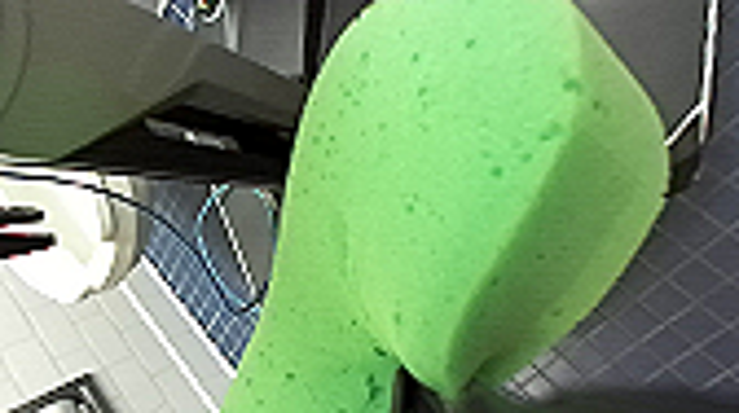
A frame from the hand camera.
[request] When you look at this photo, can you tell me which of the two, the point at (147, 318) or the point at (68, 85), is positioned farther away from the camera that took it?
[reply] The point at (147, 318) lies farther out.
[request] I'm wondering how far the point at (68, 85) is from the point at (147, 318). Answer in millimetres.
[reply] Roughly 1217 millimetres.
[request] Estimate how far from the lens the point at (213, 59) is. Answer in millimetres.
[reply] Looks like 216 millimetres.
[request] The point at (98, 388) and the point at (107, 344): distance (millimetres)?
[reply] About 121 millimetres, straight-line.
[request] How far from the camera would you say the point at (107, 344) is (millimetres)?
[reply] About 1076 millimetres from the camera.
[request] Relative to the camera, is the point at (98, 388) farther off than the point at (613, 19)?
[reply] Yes.
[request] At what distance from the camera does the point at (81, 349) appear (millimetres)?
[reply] It's roughly 1037 millimetres from the lens.
